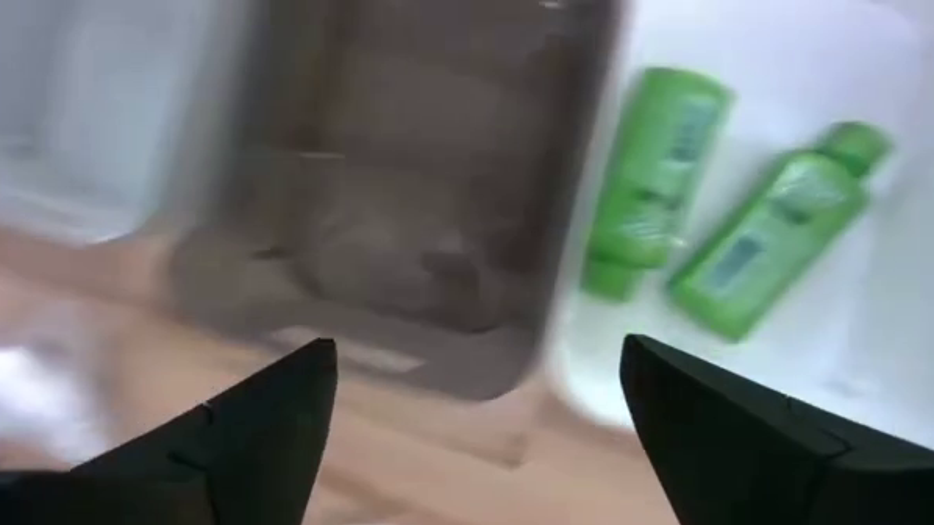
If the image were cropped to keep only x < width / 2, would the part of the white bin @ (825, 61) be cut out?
yes

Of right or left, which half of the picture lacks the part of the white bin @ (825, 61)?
left

